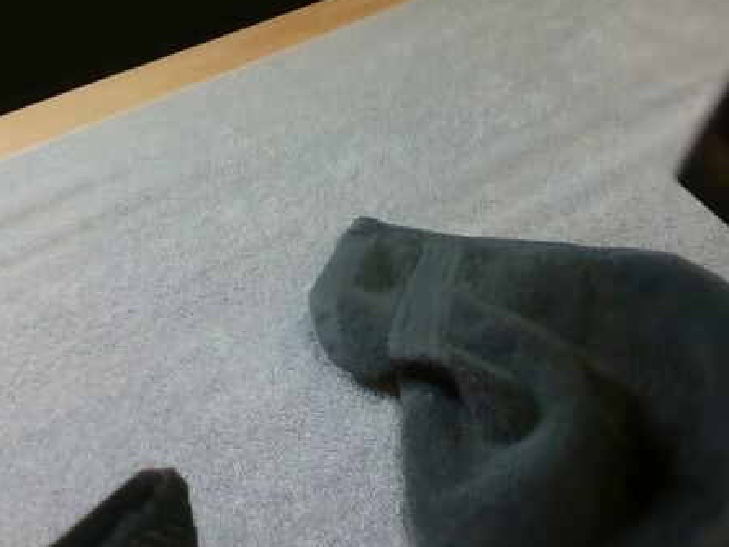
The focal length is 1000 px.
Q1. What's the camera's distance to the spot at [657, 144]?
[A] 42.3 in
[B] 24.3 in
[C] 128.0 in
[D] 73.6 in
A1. B

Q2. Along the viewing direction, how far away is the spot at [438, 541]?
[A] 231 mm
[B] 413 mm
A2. B

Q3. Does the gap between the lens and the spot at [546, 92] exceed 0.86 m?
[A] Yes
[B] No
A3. B

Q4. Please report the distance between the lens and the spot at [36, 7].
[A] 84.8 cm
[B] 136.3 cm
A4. A

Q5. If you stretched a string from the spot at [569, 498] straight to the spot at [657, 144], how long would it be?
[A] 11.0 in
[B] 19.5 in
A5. A

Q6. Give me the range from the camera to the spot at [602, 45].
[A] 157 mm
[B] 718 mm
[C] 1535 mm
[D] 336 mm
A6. B

